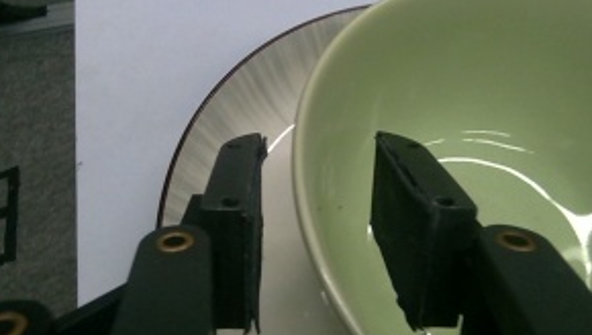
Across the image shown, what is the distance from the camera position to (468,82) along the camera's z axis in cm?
14.9

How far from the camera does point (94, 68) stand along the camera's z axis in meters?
0.194

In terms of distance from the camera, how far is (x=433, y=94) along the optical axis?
0.150 metres

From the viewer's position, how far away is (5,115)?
102.6 centimetres

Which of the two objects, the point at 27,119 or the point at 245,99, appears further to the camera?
the point at 27,119

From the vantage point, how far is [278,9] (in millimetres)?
210

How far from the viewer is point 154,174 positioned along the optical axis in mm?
173

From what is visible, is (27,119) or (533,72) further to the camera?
(27,119)

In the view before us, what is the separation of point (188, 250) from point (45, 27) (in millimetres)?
1347

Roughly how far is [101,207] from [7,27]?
50.87 inches

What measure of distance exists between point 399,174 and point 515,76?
0.084 metres

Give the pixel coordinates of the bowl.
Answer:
[492,74]

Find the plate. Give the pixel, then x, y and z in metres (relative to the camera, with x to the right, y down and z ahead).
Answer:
(235, 105), at (-0.021, -0.022, 0.153)

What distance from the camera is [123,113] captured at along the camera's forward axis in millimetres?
185

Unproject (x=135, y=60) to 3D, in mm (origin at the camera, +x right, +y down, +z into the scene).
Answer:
(-73, -49, 197)

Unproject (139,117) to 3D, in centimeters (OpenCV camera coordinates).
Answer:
(-6.7, -2.1, 18.5)

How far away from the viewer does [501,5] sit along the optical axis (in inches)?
5.08

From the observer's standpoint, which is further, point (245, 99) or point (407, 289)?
point (245, 99)

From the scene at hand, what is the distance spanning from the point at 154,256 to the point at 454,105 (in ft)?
0.401
